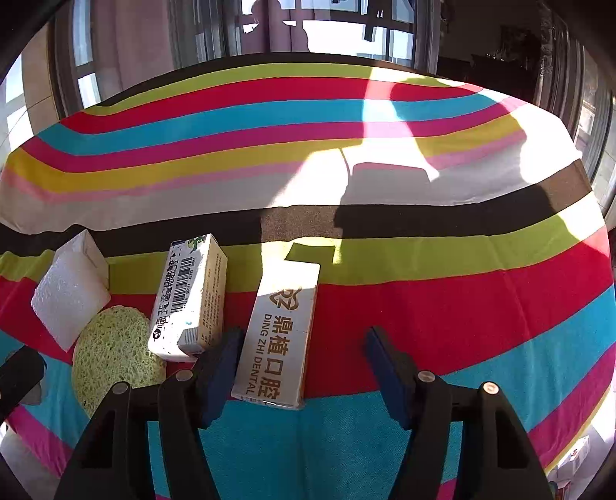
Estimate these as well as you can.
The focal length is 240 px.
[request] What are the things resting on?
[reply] They are resting on a colourful striped cloth.
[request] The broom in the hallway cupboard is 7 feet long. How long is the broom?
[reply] 7 feet
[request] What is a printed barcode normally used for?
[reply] It is scanned to identify a product.
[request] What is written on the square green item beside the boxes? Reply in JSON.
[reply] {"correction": "The green item is round, not square, and no writing is visible on it."}
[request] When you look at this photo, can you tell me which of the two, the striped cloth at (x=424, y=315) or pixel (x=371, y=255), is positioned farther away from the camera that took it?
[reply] pixel (x=371, y=255)
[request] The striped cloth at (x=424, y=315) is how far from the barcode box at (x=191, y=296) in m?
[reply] 0.133 metres
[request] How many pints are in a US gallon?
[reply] 8 pints
